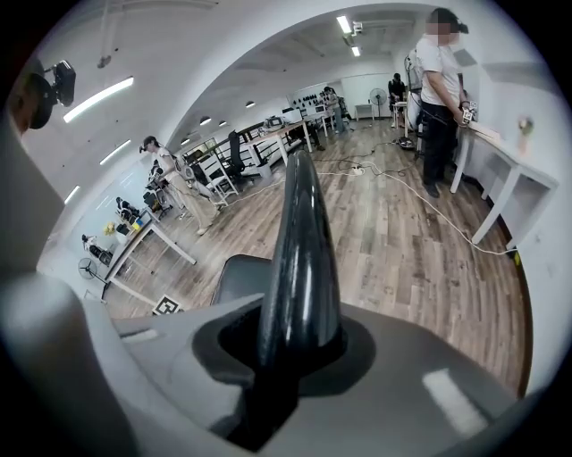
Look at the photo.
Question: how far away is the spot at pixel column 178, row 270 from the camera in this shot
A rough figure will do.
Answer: around 160cm

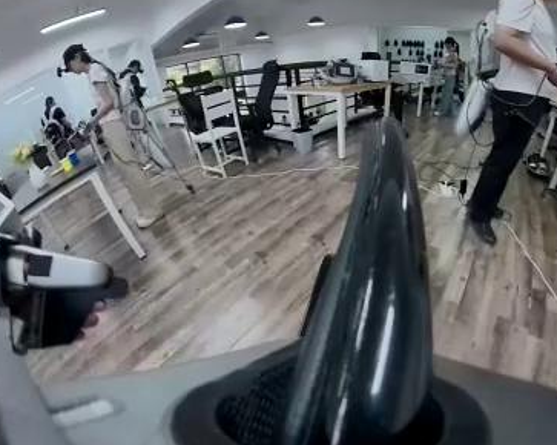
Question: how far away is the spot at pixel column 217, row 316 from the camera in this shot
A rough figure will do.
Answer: around 122cm

